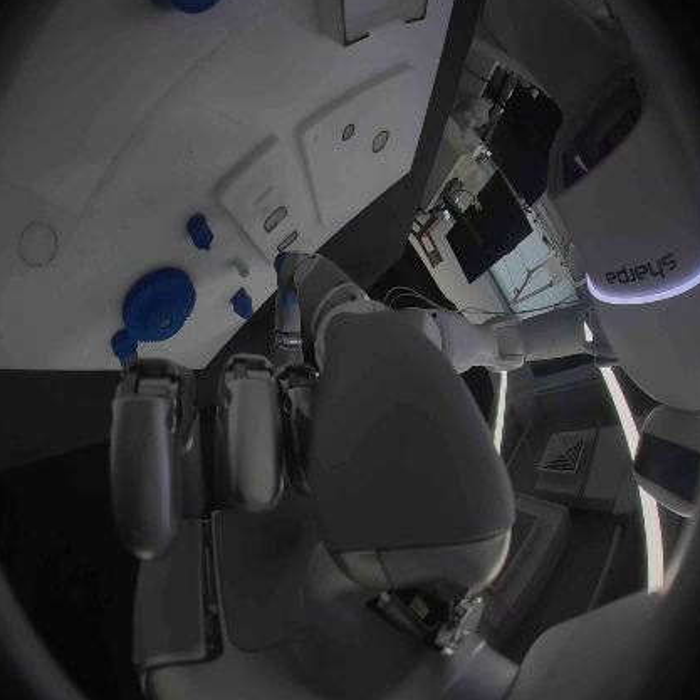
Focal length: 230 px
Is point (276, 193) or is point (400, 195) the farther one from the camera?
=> point (400, 195)
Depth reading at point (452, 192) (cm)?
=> 120.6 cm
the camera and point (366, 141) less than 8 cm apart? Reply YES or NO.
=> NO
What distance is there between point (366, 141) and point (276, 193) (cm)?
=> 9.4 cm
